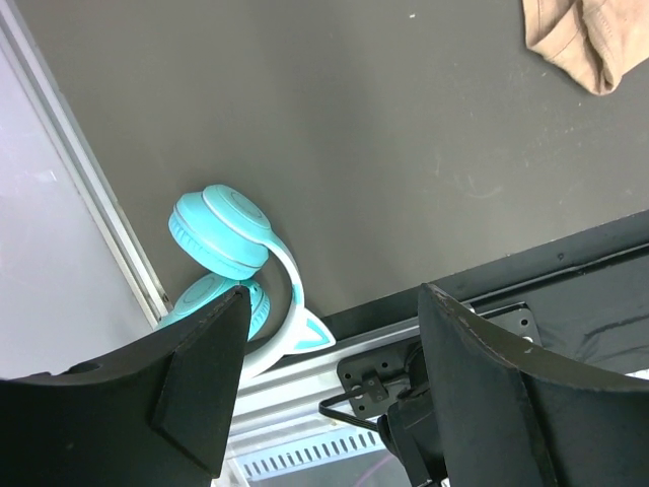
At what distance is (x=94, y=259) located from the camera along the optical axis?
0.432 metres

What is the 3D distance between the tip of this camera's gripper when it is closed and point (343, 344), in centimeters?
27.6

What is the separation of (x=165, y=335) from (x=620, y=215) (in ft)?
1.299

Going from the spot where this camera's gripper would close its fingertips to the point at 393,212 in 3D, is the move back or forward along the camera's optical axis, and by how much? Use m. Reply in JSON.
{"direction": "forward", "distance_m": 0.219}

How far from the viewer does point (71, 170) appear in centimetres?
42.9

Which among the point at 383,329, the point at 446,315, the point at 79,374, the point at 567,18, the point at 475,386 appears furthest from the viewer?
the point at 383,329

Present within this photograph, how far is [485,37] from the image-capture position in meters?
0.324

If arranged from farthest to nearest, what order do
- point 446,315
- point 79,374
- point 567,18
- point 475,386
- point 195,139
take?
point 195,139
point 567,18
point 446,315
point 475,386
point 79,374

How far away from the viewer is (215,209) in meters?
0.311

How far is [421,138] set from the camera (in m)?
0.350

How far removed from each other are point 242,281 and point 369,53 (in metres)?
0.225

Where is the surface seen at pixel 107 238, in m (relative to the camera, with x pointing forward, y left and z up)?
(0.444, 0.251, 0.006)

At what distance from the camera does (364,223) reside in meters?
0.374

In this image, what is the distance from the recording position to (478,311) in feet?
1.260

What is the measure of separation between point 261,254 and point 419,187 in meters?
0.154

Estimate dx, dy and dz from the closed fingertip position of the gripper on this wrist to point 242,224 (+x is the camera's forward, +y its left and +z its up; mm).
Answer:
(166, 70, 35)

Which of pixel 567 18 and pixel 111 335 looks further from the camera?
pixel 111 335

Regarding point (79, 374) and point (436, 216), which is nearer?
point (79, 374)

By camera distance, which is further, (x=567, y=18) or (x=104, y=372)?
(x=567, y=18)

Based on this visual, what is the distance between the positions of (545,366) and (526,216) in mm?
320

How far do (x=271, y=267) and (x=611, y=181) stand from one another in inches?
12.53

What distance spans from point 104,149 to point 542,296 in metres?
0.441

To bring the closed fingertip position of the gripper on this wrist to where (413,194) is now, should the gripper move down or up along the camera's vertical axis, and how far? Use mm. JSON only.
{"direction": "up", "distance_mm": 65}

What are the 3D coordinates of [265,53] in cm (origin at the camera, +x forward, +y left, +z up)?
(34.2, 5.6, 16.6)

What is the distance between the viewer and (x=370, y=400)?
414mm

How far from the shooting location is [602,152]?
339 mm

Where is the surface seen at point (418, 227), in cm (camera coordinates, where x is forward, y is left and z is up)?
(37.0, -8.3, 1.5)
